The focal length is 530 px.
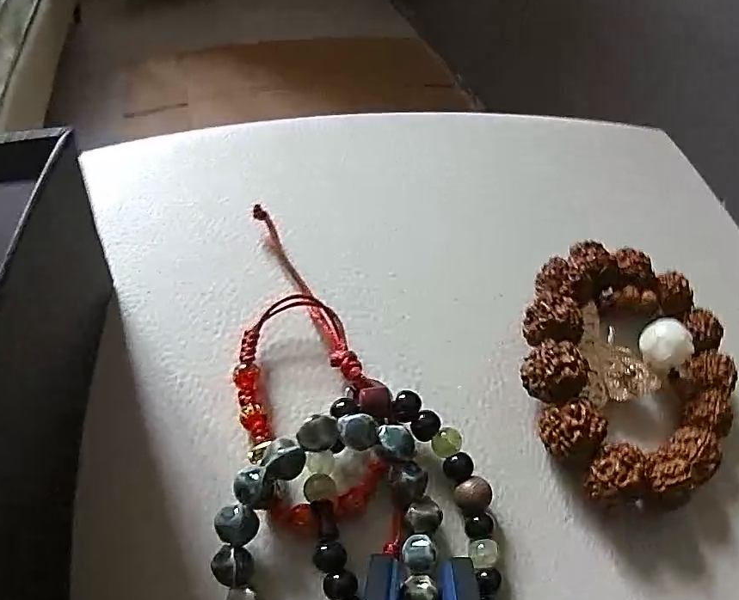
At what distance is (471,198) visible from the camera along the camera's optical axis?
0.20 metres

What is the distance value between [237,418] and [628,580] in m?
0.12

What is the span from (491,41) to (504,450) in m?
1.03

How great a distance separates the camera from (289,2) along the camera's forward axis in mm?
1262

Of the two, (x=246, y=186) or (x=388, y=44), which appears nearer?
(x=246, y=186)

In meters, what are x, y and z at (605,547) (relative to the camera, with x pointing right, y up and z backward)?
(0.067, -0.068, -0.127)

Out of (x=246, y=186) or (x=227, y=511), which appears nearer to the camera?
(x=227, y=511)

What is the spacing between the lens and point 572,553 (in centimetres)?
12.5

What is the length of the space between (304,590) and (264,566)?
1.1 cm

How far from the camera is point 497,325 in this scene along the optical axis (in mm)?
165

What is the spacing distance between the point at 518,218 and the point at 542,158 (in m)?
0.05

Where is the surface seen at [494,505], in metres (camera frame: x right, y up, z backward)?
(0.033, -0.054, -0.130)

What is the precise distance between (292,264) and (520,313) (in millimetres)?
75

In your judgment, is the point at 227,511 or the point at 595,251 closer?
the point at 227,511

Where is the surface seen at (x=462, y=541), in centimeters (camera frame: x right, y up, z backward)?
(2.4, -6.1, -12.3)

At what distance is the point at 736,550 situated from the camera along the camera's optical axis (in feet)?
0.43

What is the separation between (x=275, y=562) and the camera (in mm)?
113

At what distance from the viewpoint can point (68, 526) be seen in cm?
10.7

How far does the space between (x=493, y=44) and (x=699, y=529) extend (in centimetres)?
103.6

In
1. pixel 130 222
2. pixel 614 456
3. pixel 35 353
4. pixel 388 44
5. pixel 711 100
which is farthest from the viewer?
pixel 388 44

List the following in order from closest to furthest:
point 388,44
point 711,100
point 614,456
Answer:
point 614,456, point 711,100, point 388,44

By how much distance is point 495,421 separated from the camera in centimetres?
14.5

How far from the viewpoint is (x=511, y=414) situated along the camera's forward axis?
14.7 centimetres
